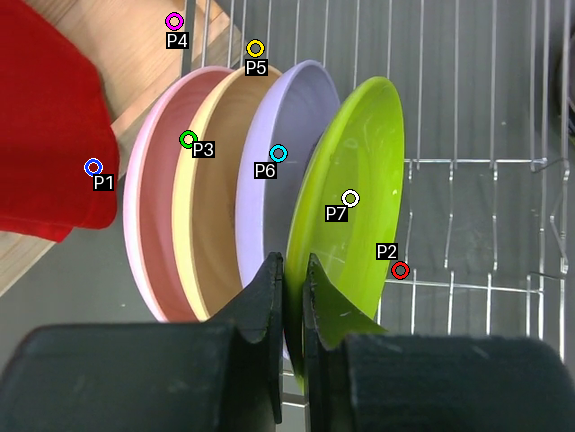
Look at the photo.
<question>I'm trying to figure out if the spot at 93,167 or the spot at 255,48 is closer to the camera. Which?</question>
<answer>the spot at 93,167</answer>
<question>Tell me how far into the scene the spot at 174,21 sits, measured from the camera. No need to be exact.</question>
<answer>~16 inches</answer>
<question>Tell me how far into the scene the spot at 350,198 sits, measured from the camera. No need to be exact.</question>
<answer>~8 inches</answer>
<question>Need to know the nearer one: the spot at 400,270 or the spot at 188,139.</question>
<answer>the spot at 188,139</answer>
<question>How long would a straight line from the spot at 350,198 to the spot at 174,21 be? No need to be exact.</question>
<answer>~14 inches</answer>
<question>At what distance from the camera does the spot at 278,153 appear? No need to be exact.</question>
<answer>~8 inches</answer>
